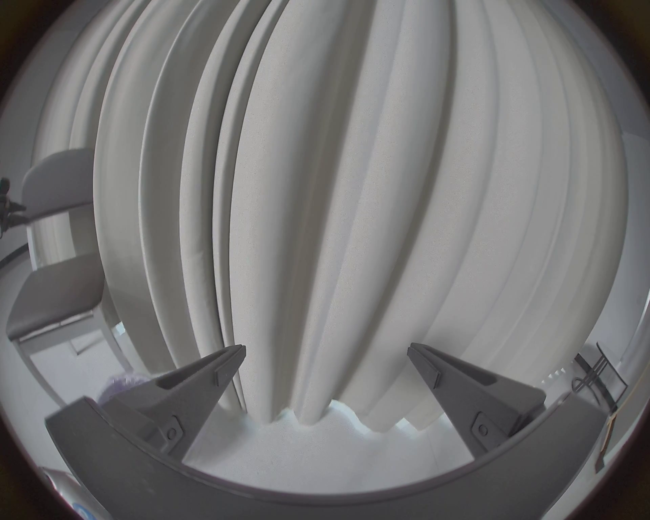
Q: Distance from camera: which is greater, point (352, 175) or point (341, 394)?
A: Point (341, 394).
Q: What is the distance between the camera and point (354, 159)?
A: 22.9 cm.
Q: distance from point (341, 394) to point (347, 127)?
A: 73.4 cm.
Q: Which is closer: point (324, 256), point (377, 170)?
A: Point (377, 170).
